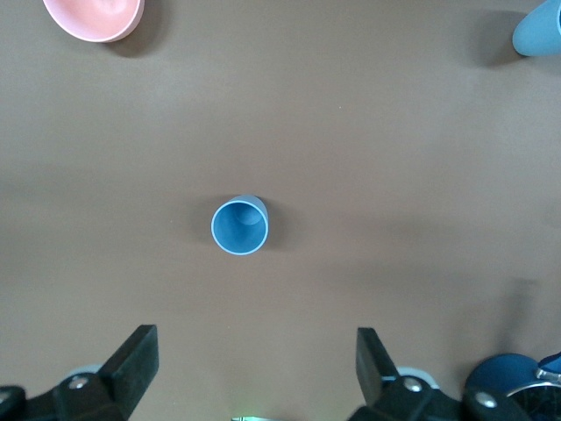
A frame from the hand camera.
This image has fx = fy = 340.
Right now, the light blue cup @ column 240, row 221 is 41.6 cm from the gripper tips.
